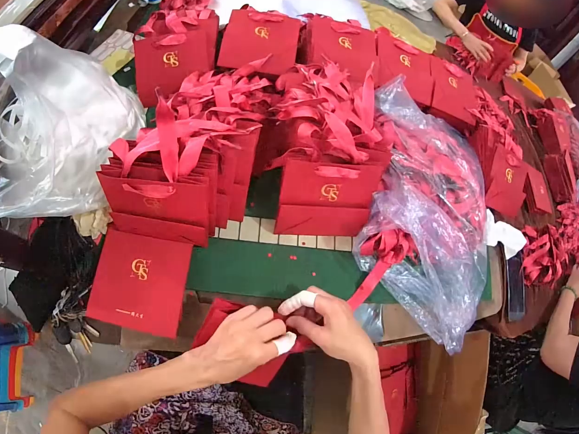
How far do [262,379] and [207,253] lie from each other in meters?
0.22

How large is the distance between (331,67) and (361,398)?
529 mm

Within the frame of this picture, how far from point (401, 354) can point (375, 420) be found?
48.4 centimetres

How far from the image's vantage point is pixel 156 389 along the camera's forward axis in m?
0.27

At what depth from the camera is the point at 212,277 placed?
1.361 ft

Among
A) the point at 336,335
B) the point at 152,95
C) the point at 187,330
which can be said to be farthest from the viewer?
the point at 152,95

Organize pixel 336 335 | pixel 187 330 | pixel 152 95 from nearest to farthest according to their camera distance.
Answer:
pixel 336 335, pixel 187 330, pixel 152 95

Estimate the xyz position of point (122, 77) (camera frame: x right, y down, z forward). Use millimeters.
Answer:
(-349, -306, 487)

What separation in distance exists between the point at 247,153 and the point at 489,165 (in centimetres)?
51.9

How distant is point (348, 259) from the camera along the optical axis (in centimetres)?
46.2

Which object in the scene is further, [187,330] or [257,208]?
[257,208]

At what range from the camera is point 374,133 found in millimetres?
355

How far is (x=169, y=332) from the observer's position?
0.35 metres

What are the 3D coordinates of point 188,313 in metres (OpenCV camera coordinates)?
(-0.148, 0.144, 0.389)

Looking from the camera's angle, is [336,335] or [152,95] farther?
[152,95]

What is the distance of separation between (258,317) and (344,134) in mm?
248

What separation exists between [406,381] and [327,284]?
21.44 inches

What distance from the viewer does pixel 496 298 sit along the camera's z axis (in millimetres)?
499

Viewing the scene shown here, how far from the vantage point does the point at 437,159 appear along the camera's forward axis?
45.0cm

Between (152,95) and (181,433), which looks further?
(152,95)

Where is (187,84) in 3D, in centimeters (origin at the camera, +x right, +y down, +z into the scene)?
(-15.5, -21.0, 39.8)

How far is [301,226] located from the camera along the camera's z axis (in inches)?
17.95

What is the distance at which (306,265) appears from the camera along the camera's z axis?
1.459ft
